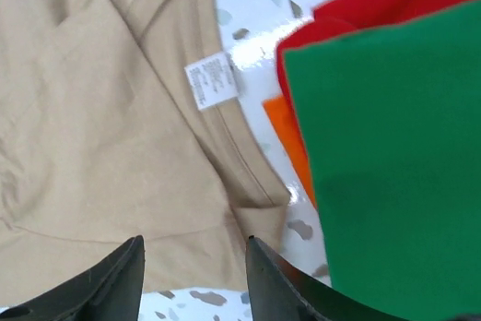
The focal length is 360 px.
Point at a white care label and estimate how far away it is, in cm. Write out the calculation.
Position in the image: (211, 78)
Opposite edges: (204, 58), (220, 103)
Size in the image = √((220 − 204)² + (103 − 58)²) = 48 px
Real size ≈ 3.1 cm
Distance from the camera = focal length × real size / size in the image = 360 × 3.1 / 48 = 23.2 cm
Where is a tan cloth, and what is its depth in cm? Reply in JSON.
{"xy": [55, 139], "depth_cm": 30.1}
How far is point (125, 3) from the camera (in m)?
0.250
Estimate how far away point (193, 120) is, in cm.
26.0
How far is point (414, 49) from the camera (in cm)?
14.2
